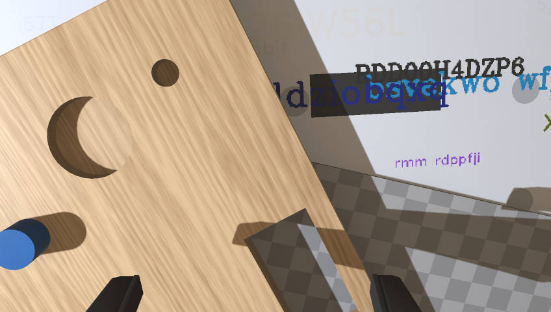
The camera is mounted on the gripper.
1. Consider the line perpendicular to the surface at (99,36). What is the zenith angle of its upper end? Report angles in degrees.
0
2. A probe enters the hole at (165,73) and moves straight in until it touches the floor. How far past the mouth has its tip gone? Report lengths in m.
0.010
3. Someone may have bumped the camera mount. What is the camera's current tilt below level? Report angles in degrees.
79
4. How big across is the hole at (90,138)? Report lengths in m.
0.032
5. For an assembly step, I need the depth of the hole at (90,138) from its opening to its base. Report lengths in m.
0.008
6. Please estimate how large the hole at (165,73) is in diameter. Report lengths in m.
0.010
